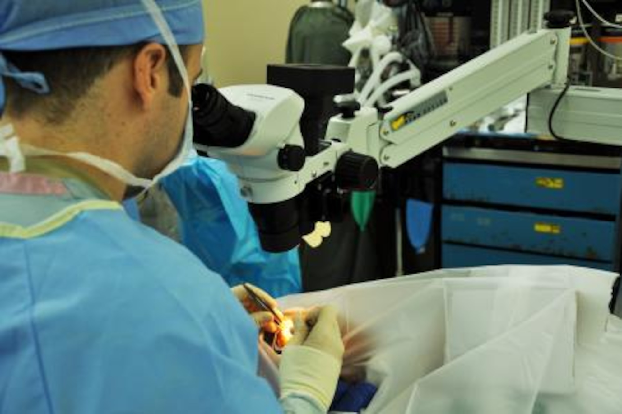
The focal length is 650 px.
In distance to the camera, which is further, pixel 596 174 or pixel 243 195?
pixel 596 174

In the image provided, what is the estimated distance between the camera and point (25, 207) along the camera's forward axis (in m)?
0.66

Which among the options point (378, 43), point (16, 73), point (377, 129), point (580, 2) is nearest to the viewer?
point (16, 73)

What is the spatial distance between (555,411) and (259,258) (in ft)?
2.51

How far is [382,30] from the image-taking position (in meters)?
2.54

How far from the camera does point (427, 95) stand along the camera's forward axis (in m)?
1.09

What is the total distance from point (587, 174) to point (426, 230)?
0.65 meters

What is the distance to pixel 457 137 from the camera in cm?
241

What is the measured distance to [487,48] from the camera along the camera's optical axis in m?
2.52

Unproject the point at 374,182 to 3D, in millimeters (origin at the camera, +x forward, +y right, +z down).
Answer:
(962, 95, -36)

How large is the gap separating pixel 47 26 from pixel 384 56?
1900mm

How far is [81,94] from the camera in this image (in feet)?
2.29

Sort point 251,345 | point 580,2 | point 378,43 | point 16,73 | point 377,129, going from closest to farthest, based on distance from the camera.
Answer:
point 16,73
point 251,345
point 377,129
point 580,2
point 378,43

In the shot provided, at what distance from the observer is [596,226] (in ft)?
7.50

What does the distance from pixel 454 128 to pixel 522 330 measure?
365mm

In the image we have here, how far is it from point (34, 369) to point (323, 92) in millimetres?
507

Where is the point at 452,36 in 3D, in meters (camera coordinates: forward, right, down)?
(2.56, 0.56, -0.67)

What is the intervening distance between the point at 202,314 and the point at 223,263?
0.86 m

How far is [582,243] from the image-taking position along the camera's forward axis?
7.65ft

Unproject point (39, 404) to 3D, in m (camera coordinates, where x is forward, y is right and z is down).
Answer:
(0.62, -0.26, 0.19)

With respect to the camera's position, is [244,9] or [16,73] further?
[244,9]

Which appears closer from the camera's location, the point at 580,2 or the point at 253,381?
the point at 253,381

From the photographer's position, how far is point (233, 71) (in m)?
2.82
